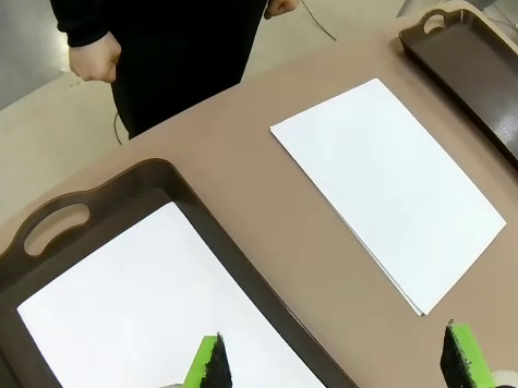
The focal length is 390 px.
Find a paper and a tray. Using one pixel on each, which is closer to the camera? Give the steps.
Paper: at (400, 193), depth ≈ 50.4 cm
Tray: at (491, 82), depth ≈ 66.9 cm
Comparison: 50.4 < 66.9
Closer: paper
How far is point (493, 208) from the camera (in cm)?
54.5
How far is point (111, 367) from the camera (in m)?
0.323
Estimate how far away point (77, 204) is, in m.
0.357
